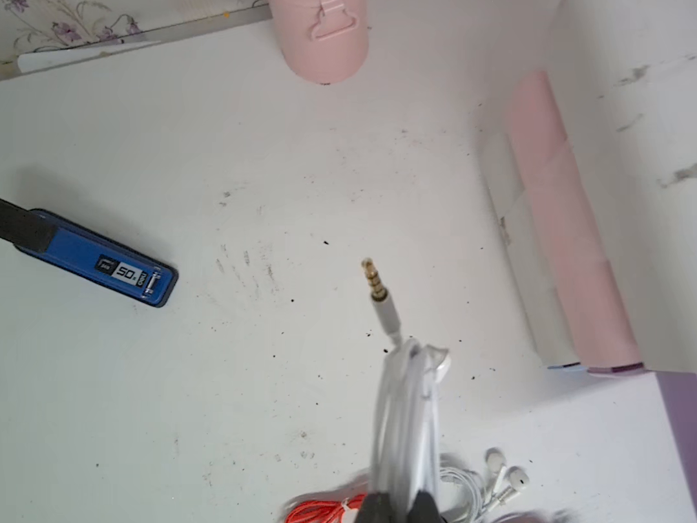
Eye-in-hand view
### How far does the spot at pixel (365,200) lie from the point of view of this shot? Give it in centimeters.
43.1 centimeters

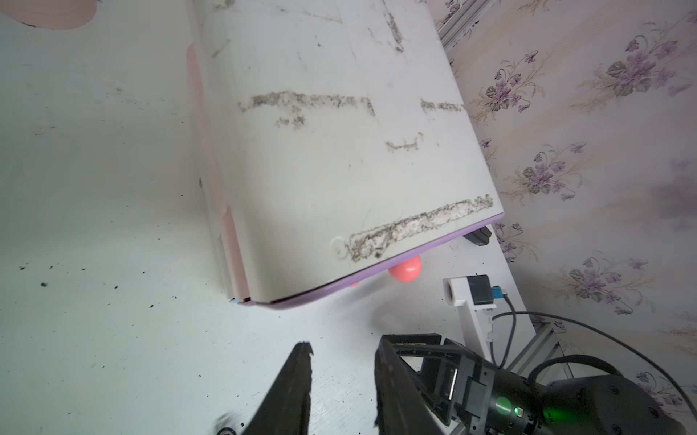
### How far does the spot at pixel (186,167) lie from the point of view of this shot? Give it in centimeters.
29.9 centimeters

